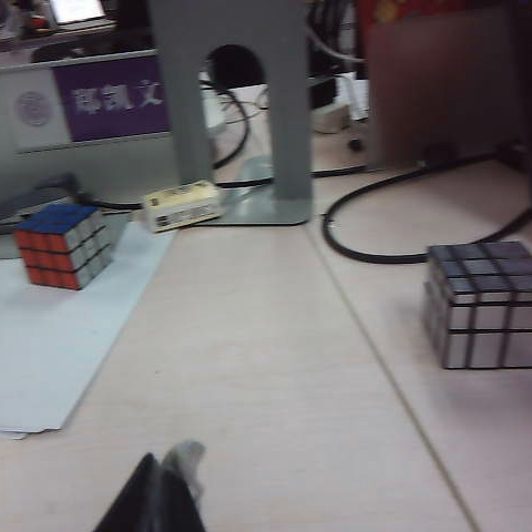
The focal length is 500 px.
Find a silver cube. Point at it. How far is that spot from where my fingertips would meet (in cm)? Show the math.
Where the fingertips would meet: at (158, 460), depth: about 9.6 cm
Silver cube: at (490, 303), depth: about 27.6 cm
Forward = object depth - fingertip depth = 27.6 - 9.6 = 18.0 cm
Right of the fingertips: about 16.4 cm
Down from the fingertips: about -1.6 cm
Straight-line distance = sqrt(forward^2 + right^2 + down^2) = sqrt(18.0^2 + 16.4^2 + (-1.6)^2) = 24.4 cm
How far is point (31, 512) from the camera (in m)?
0.25
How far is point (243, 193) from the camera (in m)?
0.58
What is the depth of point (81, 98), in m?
0.53
